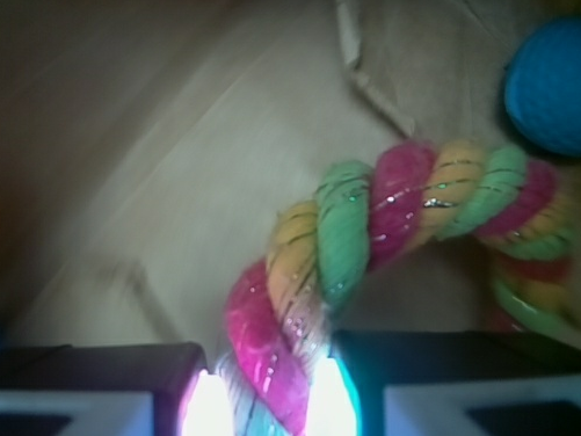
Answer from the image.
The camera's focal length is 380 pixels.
- pixel x=246, y=206 further than 30 centimetres from cam
- nope
- Of the round blue ball and pixel x=149, y=203, is the latter farther from the camera?
- yep
- distance camera pixel x=240, y=102
- Pixel x=240, y=102 lies at roughly 12.8 centimetres from the camera.
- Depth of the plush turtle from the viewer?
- I don't see any plush turtle in this image.
